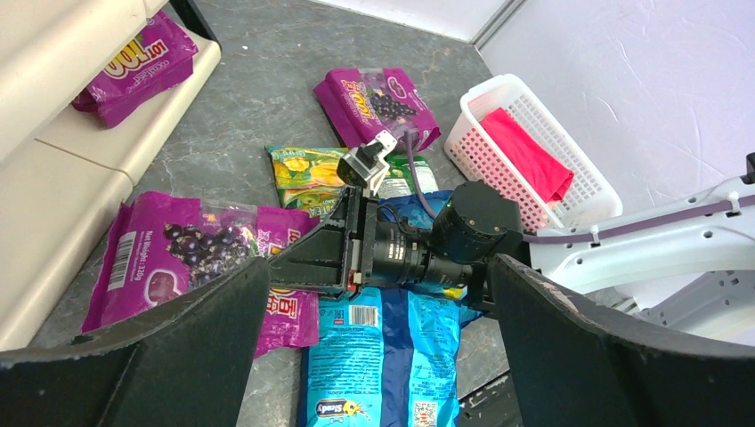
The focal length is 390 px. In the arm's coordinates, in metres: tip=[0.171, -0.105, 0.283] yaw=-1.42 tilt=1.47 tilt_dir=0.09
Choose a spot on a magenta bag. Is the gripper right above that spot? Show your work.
Magenta bag: pixel (153, 64)
Going straight down, the gripper lands at: (229, 378)
Error right in the image ~ -0.144 m
Error up in the image ~ 0.273 m
Image right, in the arm's axes = (cos(yaw), sin(yaw)) = (cos(-1.42), sin(-1.42)) = (0.150, -0.989)
Image up, in the arm's axes = (-sin(yaw), cos(yaw)) = (0.989, 0.150)
Move = error right * image right + error up * image up = -0.144 * (0.150, -0.989) + 0.273 * (0.989, 0.150) = (0.248, 0.183) m
New position = tip + move = (0.171, -0.105) + (0.248, 0.183) = (0.419, 0.078) m
Length of the move = sqrt(0.248**2 + 0.183**2) = 0.308 m
Lined up (within 0.02 m)? 0.308 >= 0.02, so no
